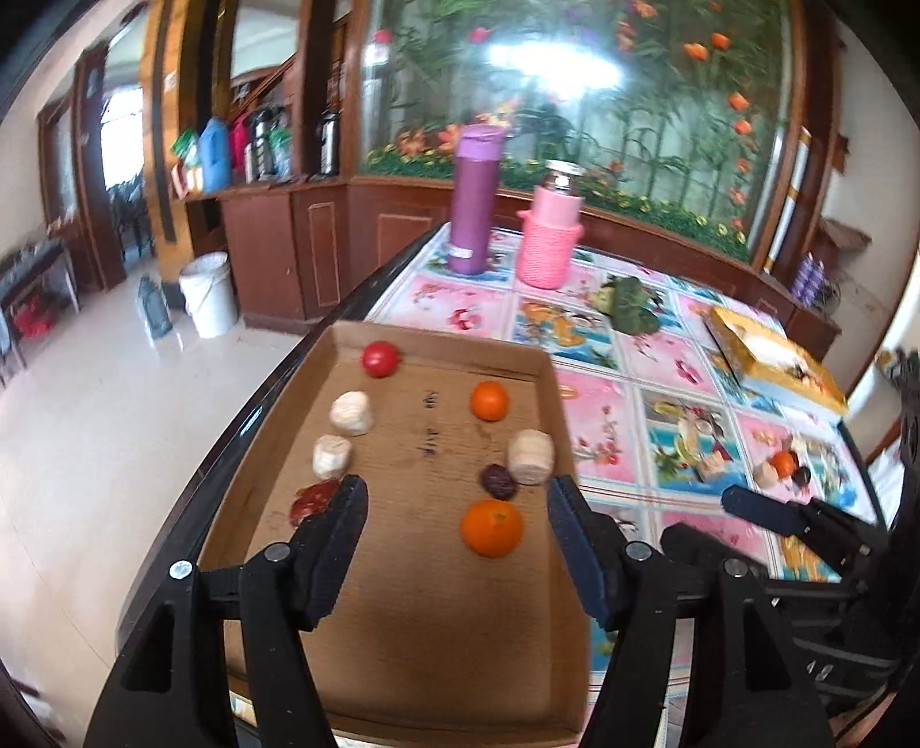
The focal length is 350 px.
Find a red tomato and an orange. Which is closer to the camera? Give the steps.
Red tomato: pixel (381, 357), depth: about 30.3 cm
Orange: pixel (493, 526), depth: about 18.9 cm
Compare the depths: 18.9 < 30.3
Closer to the camera: orange
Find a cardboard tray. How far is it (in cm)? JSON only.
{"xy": [439, 645], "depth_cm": 15.7}
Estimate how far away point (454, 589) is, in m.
0.184
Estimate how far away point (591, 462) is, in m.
0.271
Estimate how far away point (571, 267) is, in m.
0.557
